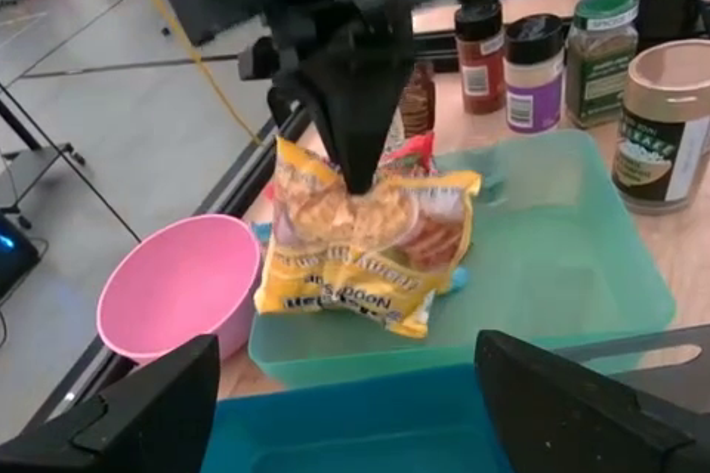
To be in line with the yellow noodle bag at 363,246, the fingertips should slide 2.5 cm right.
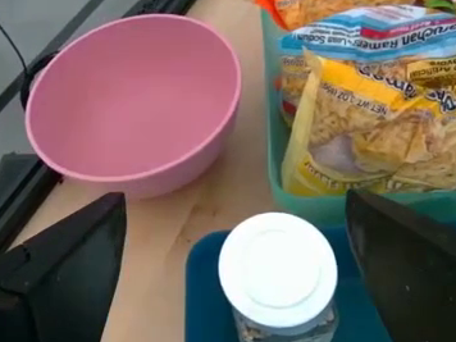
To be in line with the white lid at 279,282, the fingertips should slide 2.2 cm right.
